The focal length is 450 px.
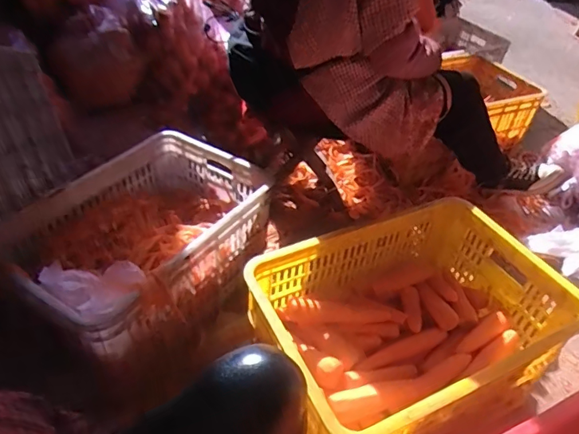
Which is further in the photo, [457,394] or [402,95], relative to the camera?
[402,95]

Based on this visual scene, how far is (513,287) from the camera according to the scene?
0.927m

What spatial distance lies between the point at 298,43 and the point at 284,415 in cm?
74.0

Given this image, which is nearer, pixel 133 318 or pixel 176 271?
pixel 133 318

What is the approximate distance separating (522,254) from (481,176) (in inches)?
23.02

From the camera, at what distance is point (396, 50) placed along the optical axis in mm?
971

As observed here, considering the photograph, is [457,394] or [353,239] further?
[353,239]

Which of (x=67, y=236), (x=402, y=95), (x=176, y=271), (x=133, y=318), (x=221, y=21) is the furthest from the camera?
(x=221, y=21)

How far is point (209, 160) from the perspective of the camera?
1115 millimetres

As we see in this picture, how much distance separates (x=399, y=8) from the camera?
2.916 ft

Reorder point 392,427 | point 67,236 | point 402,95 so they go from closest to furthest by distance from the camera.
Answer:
point 392,427
point 67,236
point 402,95

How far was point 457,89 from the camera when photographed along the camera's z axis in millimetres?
1221

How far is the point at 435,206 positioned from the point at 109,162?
75.1cm

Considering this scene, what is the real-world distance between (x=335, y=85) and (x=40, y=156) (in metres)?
0.661

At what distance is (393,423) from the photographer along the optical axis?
0.611 meters

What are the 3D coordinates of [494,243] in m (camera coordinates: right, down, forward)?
(0.425, 0.055, 0.952)

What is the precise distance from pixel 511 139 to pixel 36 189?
1.434 metres

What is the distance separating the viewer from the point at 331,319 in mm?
901

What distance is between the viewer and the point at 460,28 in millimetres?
2143

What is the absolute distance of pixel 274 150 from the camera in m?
1.525

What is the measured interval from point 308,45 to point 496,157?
0.750m

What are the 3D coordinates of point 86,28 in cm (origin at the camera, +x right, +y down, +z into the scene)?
(-54.3, -50.3, 119.4)

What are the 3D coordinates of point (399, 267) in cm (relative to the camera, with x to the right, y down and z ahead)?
(24.9, 11.5, 103.3)
